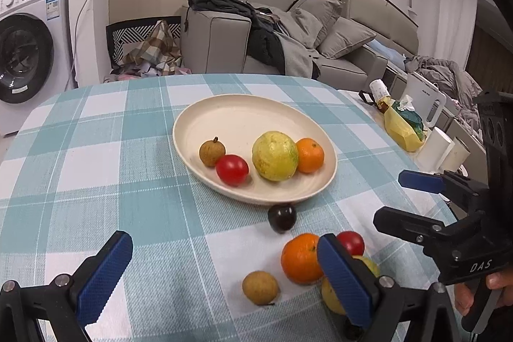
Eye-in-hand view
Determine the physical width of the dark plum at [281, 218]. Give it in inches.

about 1.2 inches

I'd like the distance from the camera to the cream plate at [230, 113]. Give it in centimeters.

about 36.9 centimeters

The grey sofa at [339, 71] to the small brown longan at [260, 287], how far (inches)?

about 62.0 inches

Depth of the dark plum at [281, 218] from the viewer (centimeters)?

about 21.7 centimeters

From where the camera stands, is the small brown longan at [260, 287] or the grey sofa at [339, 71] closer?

the small brown longan

